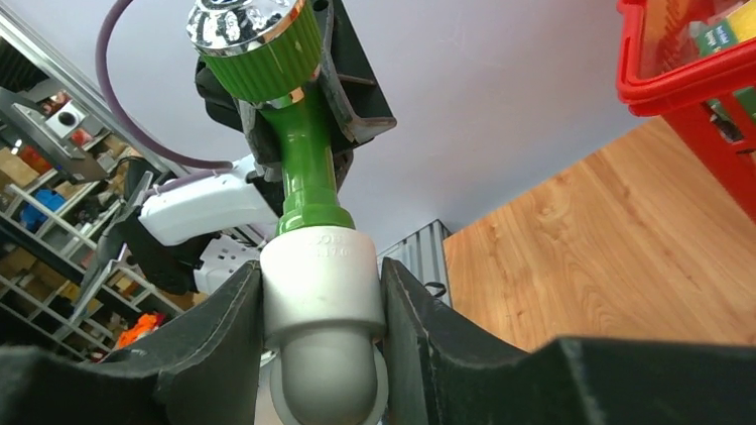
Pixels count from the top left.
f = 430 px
Operator: Before grasping the red basket at column 668, row 89, should you move the gripper right?
Robot: Yes.
Operator: Is the white elbow fitting at column 324, row 313 less than 6.2 centimetres from where the fingers end?
Robot: Yes.
